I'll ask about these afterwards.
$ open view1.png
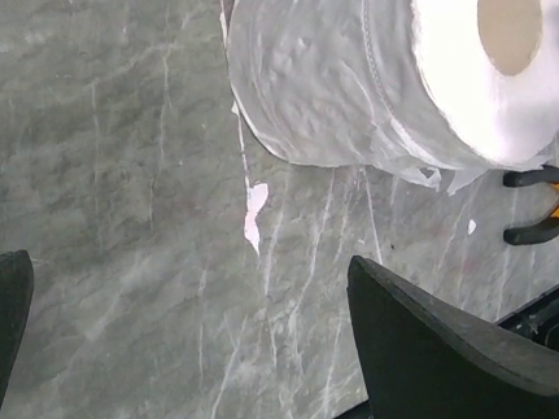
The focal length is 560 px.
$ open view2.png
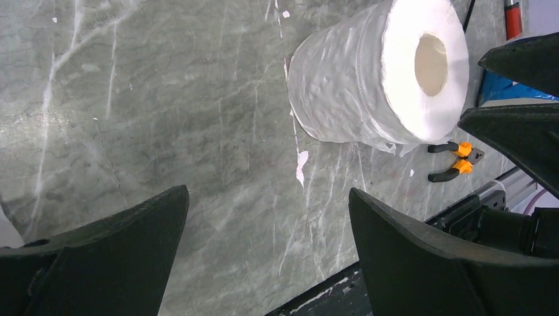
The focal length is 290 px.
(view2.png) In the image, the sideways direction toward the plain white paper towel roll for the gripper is right.
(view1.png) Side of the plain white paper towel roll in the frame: right.
